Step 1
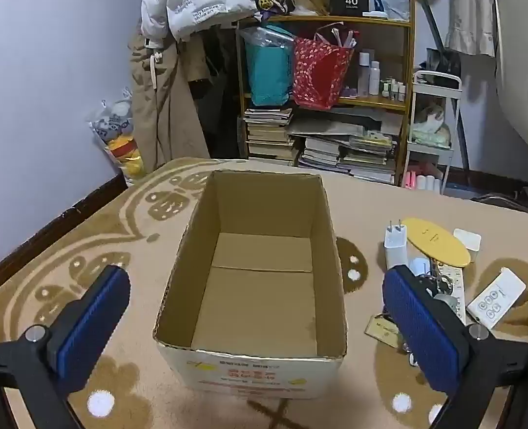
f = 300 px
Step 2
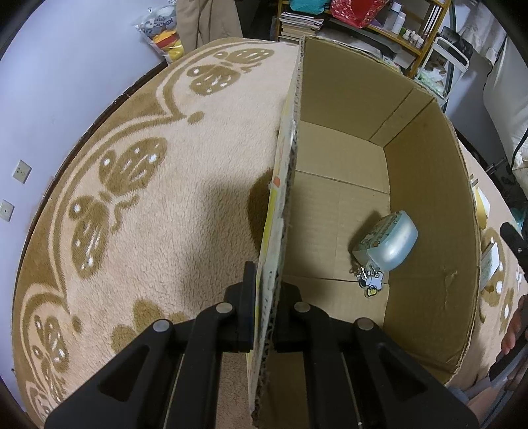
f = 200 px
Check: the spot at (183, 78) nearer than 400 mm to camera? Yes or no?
yes
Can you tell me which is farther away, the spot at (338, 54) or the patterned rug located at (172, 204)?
the patterned rug located at (172, 204)
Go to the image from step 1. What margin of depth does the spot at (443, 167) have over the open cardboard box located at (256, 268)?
approx. 922 mm
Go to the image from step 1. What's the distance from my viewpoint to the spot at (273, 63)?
approx. 1009 mm
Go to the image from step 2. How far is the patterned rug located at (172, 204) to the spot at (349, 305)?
approx. 197 mm
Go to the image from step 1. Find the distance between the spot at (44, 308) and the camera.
approx. 338 mm
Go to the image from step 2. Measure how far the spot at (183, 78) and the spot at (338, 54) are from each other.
approx. 271 mm
